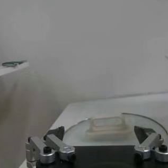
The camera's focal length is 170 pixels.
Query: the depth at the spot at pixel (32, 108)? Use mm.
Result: Around 838 millimetres.
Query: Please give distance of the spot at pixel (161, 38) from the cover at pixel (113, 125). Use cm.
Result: They're about 39.2 centimetres apart.
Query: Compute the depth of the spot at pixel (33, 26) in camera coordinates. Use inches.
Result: Its depth is about 29.1 inches.
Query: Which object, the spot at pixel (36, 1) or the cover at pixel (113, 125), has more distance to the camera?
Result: Probably the spot at pixel (36, 1).
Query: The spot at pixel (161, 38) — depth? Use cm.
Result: About 62.5 centimetres.
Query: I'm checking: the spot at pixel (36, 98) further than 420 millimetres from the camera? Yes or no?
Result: Yes
